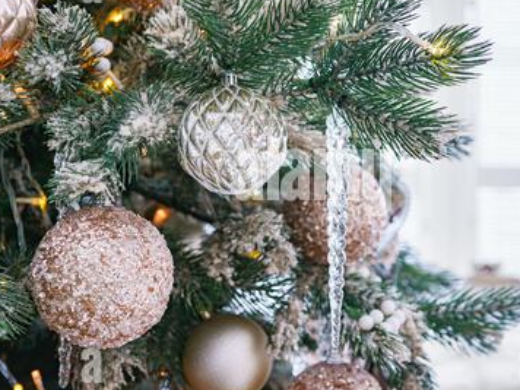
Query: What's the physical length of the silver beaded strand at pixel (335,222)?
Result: 154 mm
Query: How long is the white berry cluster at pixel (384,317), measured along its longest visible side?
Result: 33 mm
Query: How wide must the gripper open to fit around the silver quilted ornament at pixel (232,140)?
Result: 68 mm
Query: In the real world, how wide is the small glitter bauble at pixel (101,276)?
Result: 84 mm
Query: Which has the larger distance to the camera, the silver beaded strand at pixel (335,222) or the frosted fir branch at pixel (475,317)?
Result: the frosted fir branch
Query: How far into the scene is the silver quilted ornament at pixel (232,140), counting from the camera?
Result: 642 mm
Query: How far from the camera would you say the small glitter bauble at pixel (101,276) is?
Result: 649 mm
